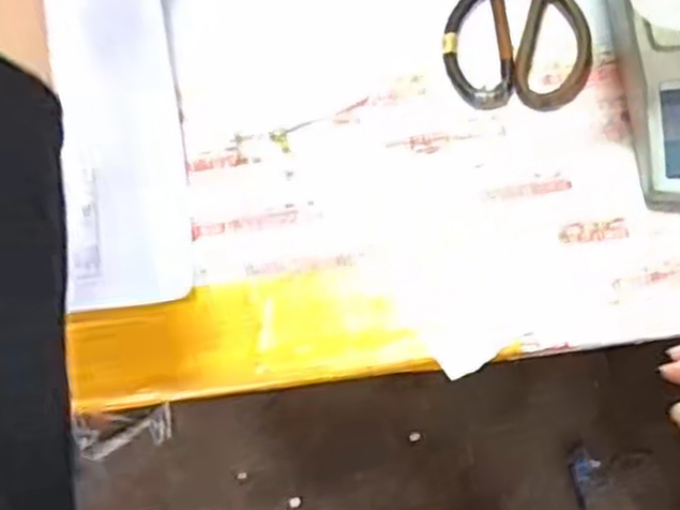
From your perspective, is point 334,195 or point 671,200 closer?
point 671,200

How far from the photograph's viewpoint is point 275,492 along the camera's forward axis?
1.118 meters

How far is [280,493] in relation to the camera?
43.90 inches

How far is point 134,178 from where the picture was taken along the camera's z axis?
0.551m

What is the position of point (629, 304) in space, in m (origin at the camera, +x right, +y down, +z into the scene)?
(0.177, 0.031, 0.469)

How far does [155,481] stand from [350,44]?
2.533 ft

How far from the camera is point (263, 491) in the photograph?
112.1cm

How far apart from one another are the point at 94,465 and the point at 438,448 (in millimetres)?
443

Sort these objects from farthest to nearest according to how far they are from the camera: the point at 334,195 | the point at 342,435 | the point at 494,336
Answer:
the point at 342,435 > the point at 334,195 > the point at 494,336

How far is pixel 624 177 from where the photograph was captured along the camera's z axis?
49.2 centimetres

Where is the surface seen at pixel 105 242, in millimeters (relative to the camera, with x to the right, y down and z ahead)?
(-135, -8, 539)

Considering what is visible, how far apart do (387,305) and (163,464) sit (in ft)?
2.464

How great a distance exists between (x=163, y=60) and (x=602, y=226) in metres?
0.309

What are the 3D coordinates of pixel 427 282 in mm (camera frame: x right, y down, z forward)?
(56, 17, 497)

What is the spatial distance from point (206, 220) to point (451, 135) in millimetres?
163

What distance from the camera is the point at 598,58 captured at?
1.725 ft

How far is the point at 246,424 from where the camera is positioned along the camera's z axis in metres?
1.136

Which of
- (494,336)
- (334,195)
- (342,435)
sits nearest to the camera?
(494,336)

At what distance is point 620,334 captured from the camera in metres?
0.465

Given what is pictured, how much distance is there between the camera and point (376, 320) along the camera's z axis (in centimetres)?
49.8

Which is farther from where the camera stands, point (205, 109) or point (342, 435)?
point (342, 435)

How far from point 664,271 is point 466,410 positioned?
2.144ft

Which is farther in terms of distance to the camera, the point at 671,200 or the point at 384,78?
the point at 384,78
